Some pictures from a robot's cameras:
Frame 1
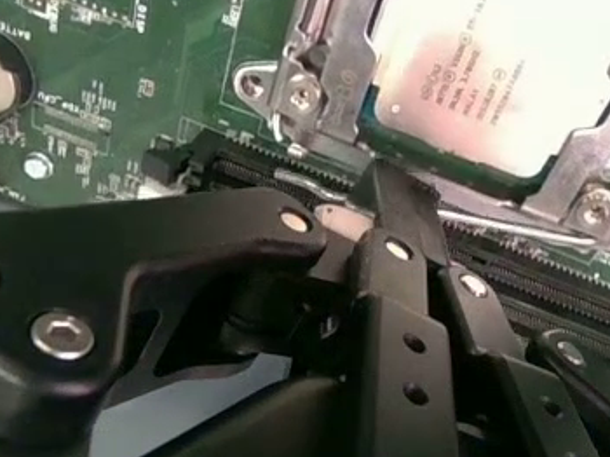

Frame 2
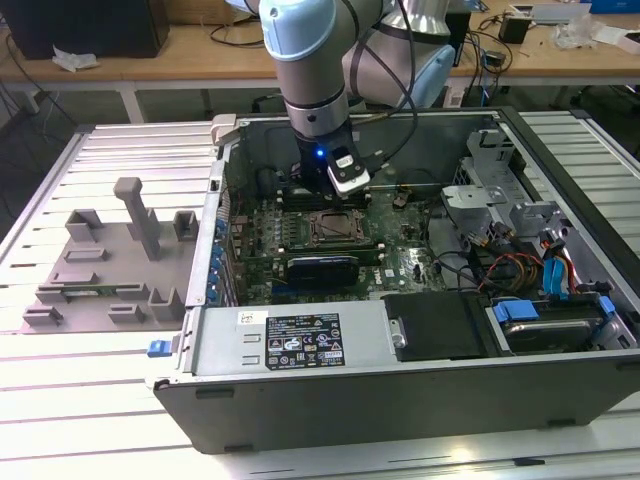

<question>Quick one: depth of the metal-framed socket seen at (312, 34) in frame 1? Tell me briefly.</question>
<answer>Roughly 14.6 centimetres from the viewpoint.</answer>
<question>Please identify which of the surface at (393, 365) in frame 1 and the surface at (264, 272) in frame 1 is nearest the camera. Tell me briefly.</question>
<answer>It looks like the surface at (393, 365) in frame 1 is nearer.</answer>
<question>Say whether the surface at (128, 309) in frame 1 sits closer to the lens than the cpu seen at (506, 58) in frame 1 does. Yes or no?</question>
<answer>yes</answer>
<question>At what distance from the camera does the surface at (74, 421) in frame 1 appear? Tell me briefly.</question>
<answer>Roughly 7.1 centimetres from the viewpoint.</answer>
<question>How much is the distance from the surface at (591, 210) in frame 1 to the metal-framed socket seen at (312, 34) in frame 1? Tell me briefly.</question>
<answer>7.3 centimetres or so.</answer>
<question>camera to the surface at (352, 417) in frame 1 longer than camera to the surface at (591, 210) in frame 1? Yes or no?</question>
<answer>no</answer>
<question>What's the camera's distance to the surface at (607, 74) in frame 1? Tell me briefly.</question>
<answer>Depth: 13.2 centimetres.</answer>
